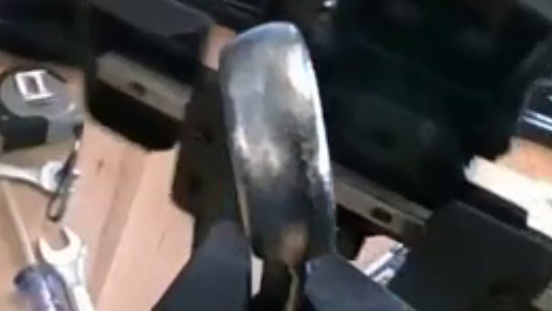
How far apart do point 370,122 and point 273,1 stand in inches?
18.95

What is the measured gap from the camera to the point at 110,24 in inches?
7.48

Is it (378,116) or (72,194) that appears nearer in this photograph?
(378,116)

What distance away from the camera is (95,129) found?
0.496 metres

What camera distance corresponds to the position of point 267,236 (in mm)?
89

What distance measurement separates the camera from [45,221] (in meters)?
0.427

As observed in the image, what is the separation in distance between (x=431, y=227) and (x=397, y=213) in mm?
21

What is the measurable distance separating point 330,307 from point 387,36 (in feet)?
0.395

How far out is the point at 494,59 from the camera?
0.173 m

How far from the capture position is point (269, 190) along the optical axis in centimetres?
8.7

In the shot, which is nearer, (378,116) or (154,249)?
(378,116)

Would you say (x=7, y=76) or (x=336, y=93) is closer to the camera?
(x=336, y=93)

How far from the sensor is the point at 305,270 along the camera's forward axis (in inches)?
3.43

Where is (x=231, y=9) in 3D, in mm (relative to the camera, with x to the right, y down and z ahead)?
(-43, -138, 639)

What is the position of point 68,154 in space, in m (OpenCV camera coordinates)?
(-0.148, -0.001, 0.470)

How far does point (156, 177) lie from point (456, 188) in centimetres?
32.4

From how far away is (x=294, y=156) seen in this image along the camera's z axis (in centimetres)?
8.7

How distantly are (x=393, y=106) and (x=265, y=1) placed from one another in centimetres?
49.4

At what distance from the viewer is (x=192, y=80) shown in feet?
0.647

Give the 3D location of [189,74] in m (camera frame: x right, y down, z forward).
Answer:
(-0.026, -0.024, 0.197)
